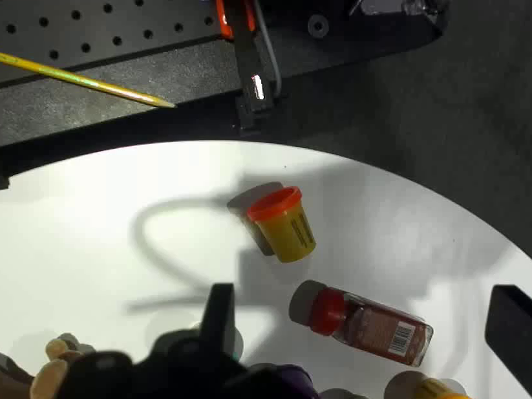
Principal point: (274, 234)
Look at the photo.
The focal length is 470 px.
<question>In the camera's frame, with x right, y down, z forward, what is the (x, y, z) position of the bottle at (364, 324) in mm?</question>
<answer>(84, 81, 432)</answer>
